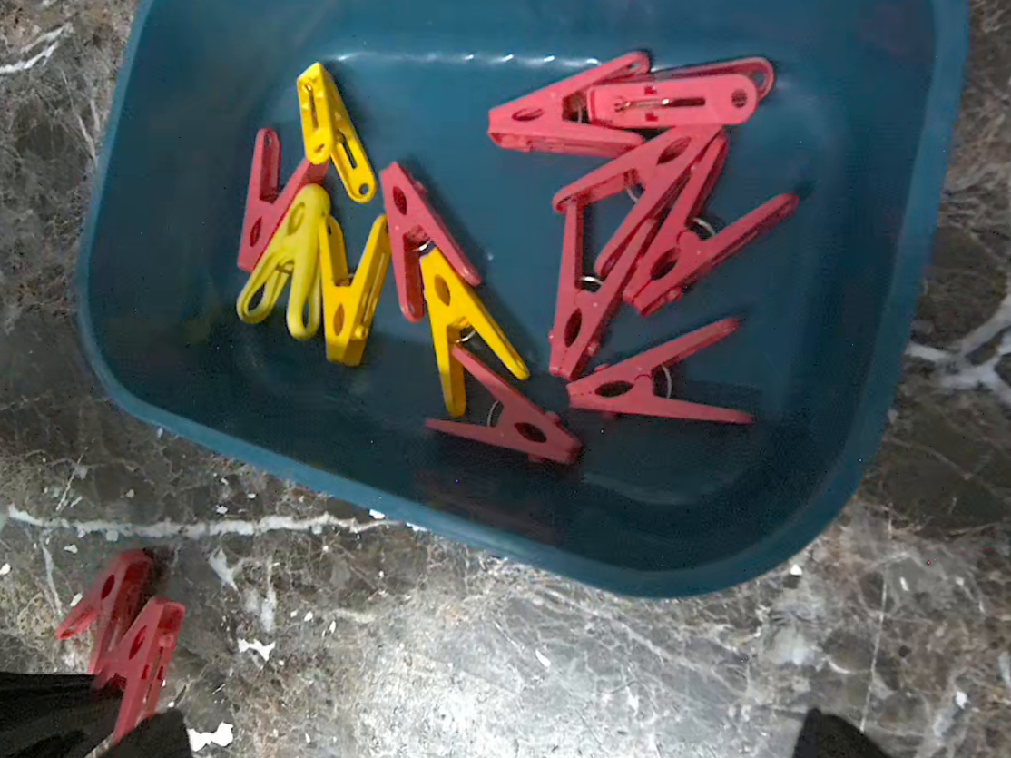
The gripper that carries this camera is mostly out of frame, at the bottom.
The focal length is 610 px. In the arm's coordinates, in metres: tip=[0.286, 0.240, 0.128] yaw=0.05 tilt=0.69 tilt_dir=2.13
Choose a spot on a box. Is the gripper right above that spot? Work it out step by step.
Box: at (926, 114)
Spot straight below the gripper: (622, 600)
Gap right in the image ≈ 0.076 m
Gap up in the image ≈ 0.108 m
Image right, in the arm's axes = (cos(yaw), sin(yaw)) = (cos(0.05), sin(0.05)) = (0.999, 0.050)
Image up, in the arm's axes = (-sin(yaw), cos(yaw)) = (-0.050, 0.999)
Move = gap right · image right + gap up · image up = 0.076 · (0.999, 0.050) + 0.108 · (-0.050, 0.999) = (0.071, 0.112) m
Goal = tip + move = (0.286, 0.240) + (0.071, 0.112) = (0.357, 0.352) m
Length of the move = √(0.071² + 0.112²) = 0.133 m
Lined up (within 0.02 m)? 0.133 ≥ 0.02, so no
